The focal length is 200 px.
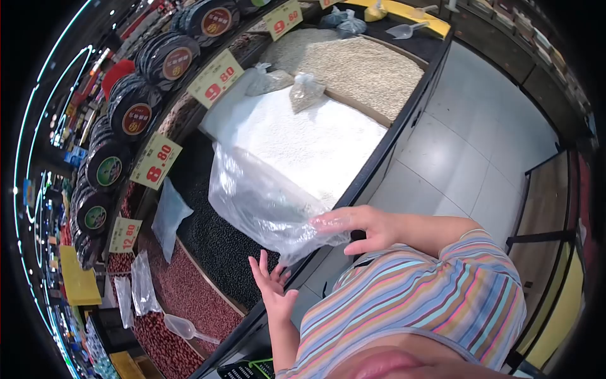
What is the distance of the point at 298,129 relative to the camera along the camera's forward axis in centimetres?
63.2

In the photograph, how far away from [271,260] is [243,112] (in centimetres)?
56.1

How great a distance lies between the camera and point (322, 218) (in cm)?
29.1

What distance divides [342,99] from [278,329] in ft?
2.317

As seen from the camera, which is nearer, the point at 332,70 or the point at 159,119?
the point at 159,119

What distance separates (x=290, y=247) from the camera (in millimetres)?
303

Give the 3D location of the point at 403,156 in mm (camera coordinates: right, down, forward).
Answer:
(715, -292, 1283)

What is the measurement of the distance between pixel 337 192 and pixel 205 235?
19.03 inches

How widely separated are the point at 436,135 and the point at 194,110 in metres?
1.683

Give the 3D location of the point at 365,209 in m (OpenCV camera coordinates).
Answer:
(0.092, 0.021, 0.292)

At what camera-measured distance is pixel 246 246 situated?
57.6cm

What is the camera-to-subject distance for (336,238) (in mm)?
357

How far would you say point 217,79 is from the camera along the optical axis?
58.0 centimetres

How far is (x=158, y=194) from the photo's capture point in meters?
0.731

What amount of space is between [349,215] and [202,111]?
2.809ft

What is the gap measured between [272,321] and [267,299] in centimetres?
5.4

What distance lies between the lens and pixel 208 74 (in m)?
0.537

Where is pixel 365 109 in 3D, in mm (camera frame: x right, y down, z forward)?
(207, -301, 609)

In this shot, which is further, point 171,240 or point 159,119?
point 171,240

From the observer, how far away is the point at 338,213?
0.295 meters
